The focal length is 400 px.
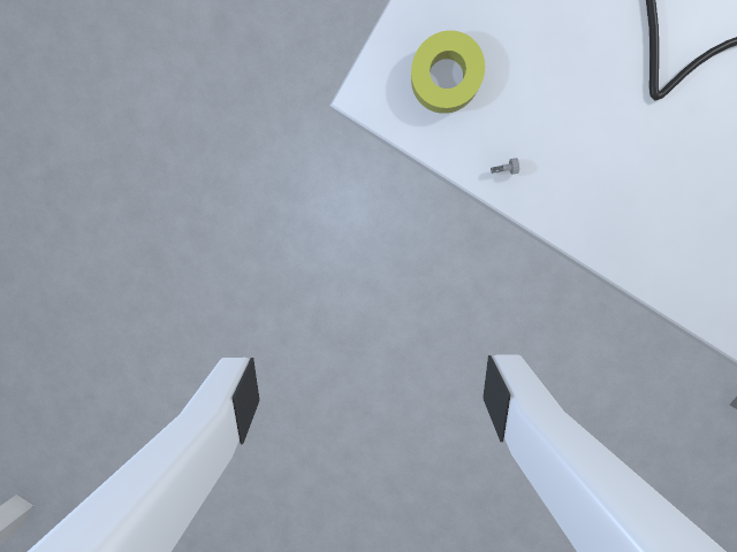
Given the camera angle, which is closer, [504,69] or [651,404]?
[504,69]

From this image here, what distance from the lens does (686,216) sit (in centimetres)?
36.9

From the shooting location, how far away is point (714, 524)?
1.144 metres

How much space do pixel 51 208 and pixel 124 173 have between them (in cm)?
26.6

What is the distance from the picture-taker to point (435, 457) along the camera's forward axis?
1.193 metres

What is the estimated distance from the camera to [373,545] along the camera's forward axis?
4.119 ft

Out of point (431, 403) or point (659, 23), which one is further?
point (431, 403)

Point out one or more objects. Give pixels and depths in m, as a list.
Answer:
- bolt (510, 167): 0.367 m

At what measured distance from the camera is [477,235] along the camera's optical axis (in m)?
1.088

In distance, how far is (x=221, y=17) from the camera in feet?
3.505

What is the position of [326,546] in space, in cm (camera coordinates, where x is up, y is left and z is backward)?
(-87.0, 13.5, -127.2)

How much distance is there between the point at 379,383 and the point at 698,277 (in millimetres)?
906

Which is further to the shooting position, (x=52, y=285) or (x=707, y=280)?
(x=52, y=285)

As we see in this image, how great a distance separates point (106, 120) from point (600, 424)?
65.47 inches

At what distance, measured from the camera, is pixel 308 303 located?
1.161m

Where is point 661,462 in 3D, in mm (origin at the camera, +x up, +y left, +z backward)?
(-534, -837, -1132)

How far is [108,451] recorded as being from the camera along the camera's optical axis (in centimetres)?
129.5

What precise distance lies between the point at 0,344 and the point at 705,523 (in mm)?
2217
